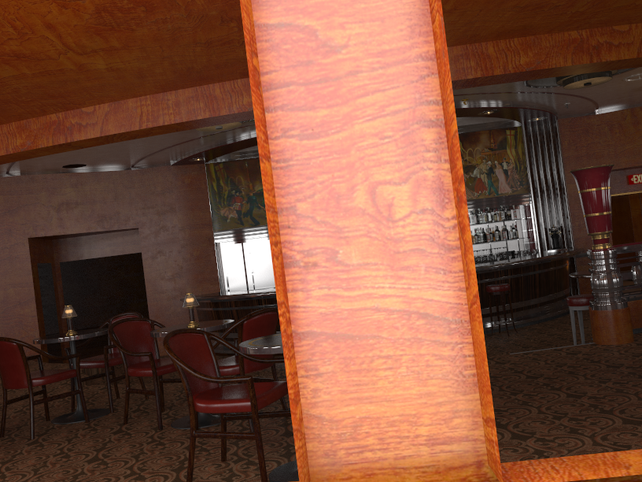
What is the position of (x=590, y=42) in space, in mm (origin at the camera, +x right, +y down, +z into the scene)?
(1565, -1155, 4135)

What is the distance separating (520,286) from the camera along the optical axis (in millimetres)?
11370

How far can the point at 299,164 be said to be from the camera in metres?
1.67

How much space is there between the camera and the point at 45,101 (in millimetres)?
4097

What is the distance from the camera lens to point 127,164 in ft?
41.8

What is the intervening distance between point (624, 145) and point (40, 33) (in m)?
12.7

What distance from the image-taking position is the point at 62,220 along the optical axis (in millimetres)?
12362

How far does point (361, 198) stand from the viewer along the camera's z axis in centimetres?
166

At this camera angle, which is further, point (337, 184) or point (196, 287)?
point (196, 287)

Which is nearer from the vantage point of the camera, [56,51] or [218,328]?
[56,51]

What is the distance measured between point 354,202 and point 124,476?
3.04 m

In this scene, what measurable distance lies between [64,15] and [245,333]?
2.53m

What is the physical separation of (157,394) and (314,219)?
385cm

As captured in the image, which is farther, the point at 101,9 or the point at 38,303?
the point at 38,303

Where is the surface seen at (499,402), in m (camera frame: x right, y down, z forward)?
(1.20, 1.09, 4.75)

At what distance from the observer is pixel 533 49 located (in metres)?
4.12

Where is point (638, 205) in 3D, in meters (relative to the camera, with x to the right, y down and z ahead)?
(7.30, -0.82, 16.38)

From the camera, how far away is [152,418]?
554cm

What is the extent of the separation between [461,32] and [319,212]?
2557 mm

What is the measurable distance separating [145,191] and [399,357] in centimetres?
1203

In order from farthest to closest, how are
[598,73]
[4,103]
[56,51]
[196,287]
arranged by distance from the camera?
[196,287] → [598,73] → [4,103] → [56,51]

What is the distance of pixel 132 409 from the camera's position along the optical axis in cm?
600

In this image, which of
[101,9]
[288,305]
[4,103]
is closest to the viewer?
[288,305]
